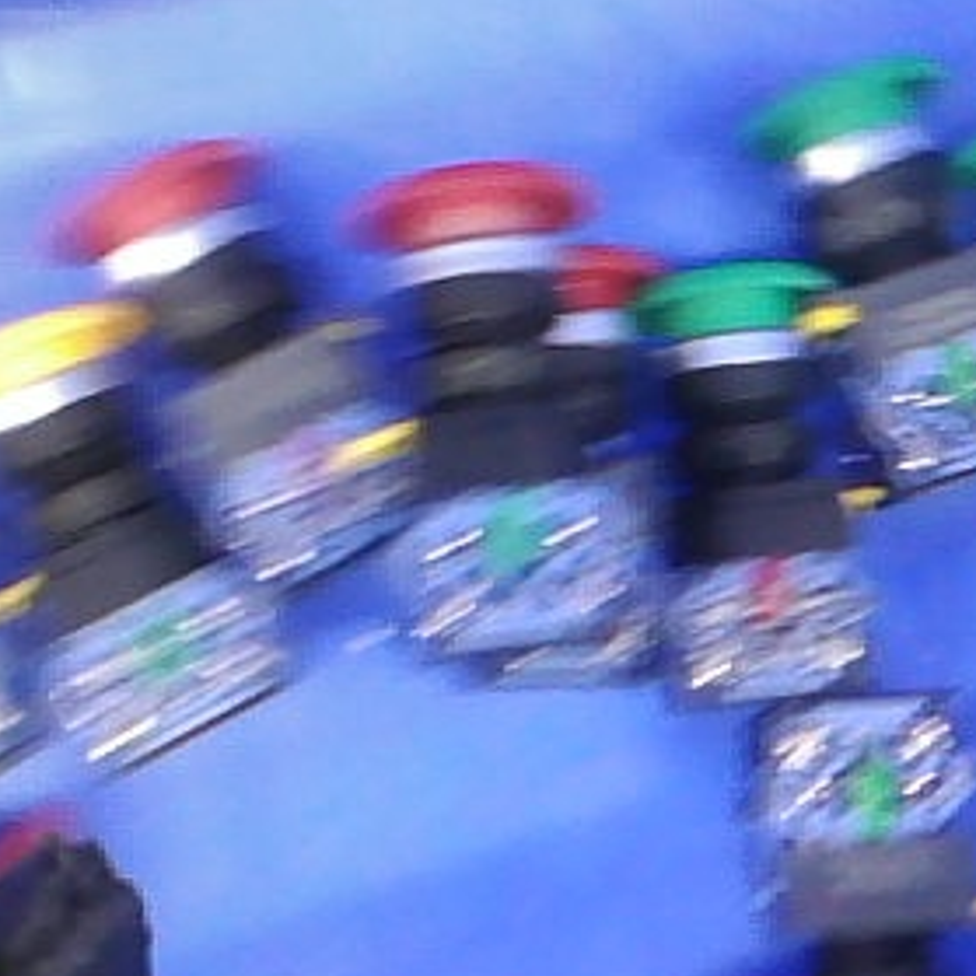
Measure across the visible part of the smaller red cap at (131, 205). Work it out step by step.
True size ≈ 3.9 cm
Endpoints: (49, 238), (260, 154)
Apparent size = √((260 − 49)² + (238 − 154)²) = 227 px
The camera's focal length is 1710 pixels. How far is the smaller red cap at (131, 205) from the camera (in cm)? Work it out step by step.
Distance from the camera = focal length × true size / apparent size = 1710 × 3.9 / 227 = 29.4 cm
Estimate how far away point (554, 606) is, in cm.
27.2
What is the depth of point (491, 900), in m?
0.309
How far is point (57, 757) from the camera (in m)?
0.301
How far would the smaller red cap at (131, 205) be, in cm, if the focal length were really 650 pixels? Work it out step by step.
Distance from the camera = focal length × true size / apparent size = 650 × 3.9 / 227 = 11.2 cm
